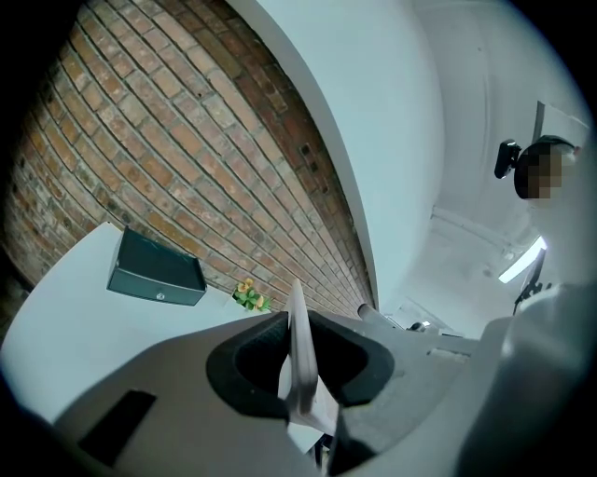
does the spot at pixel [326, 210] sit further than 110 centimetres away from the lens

No

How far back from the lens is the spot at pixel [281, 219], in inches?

22.3 inches

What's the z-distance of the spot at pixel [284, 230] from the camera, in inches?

23.5 inches

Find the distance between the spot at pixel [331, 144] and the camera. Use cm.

44.6 centimetres

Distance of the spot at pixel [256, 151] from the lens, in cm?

40.5 centimetres

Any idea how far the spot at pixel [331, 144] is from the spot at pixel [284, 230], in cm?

38.5 centimetres

